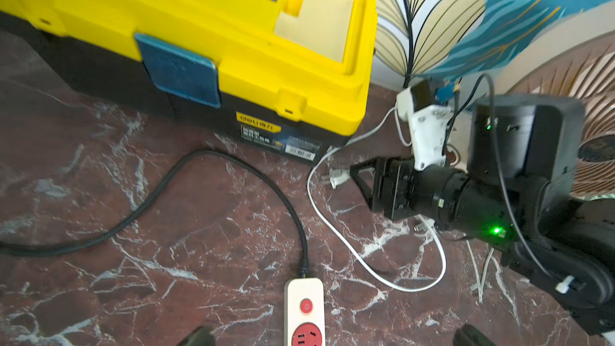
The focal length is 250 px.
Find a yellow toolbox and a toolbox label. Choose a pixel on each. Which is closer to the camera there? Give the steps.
Yellow toolbox: at (208, 30), depth ≈ 20.5 cm
Toolbox label: at (260, 125), depth ≈ 31.1 cm
Comparison: 20.5 < 31.1
Closer: yellow toolbox
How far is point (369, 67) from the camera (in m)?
0.27
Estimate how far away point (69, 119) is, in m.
0.31
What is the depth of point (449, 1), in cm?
39.4
